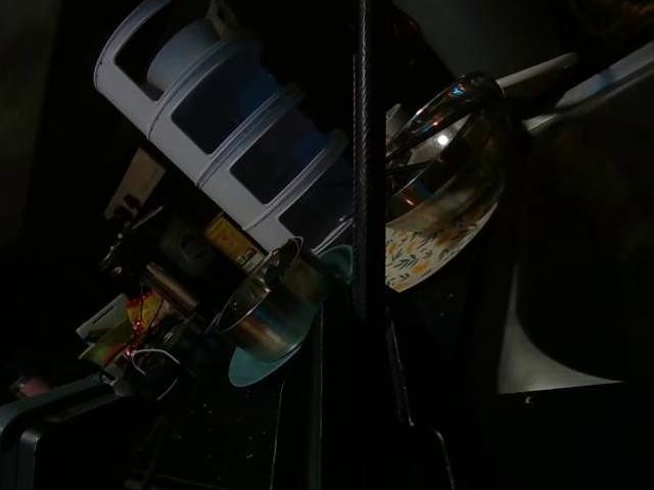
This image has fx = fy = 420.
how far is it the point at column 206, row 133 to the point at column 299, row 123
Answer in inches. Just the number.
5.2
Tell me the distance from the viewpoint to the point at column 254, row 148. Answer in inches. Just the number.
22.8
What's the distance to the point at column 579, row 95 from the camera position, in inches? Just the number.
17.9
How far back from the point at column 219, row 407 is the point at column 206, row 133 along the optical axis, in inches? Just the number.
3.1
